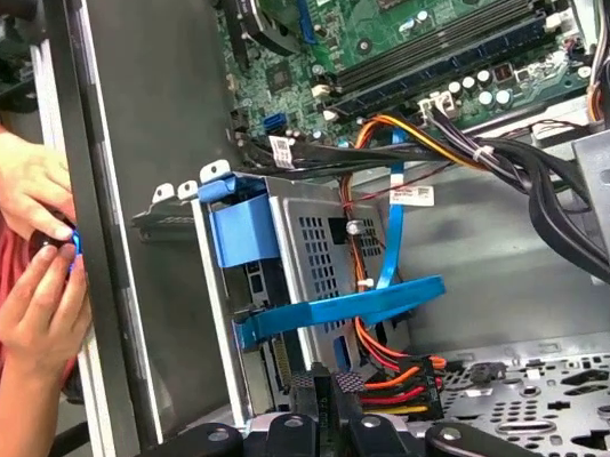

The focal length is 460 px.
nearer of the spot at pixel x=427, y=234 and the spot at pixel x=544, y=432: spot at pixel x=544, y=432
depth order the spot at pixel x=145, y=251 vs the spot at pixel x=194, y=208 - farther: spot at pixel x=145, y=251
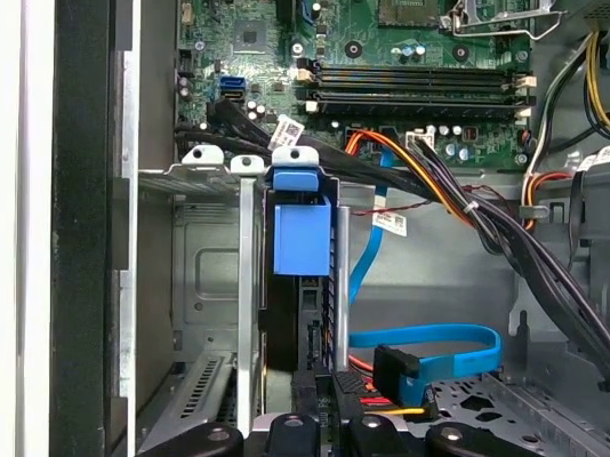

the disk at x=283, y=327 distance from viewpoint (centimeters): 18
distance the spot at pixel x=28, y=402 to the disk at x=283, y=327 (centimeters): 26
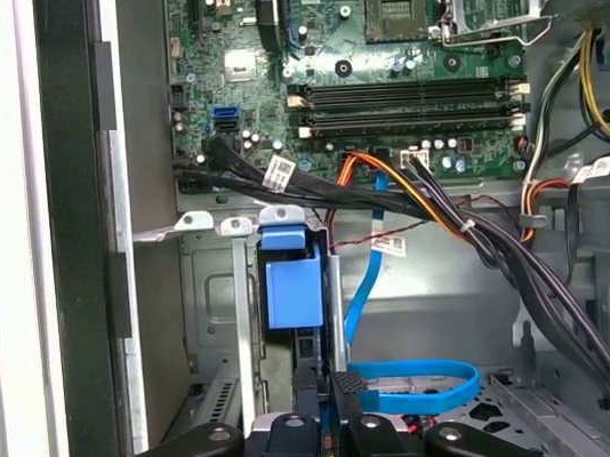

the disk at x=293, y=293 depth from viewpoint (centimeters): 18
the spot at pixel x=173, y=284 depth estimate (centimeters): 31
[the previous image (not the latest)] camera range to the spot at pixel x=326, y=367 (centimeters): 18
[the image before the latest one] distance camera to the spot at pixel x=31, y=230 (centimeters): 32
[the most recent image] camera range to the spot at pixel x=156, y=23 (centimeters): 28
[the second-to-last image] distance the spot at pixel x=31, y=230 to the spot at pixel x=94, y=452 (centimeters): 22
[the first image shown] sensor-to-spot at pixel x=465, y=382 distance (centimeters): 27
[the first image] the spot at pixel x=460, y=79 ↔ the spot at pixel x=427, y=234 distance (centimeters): 10
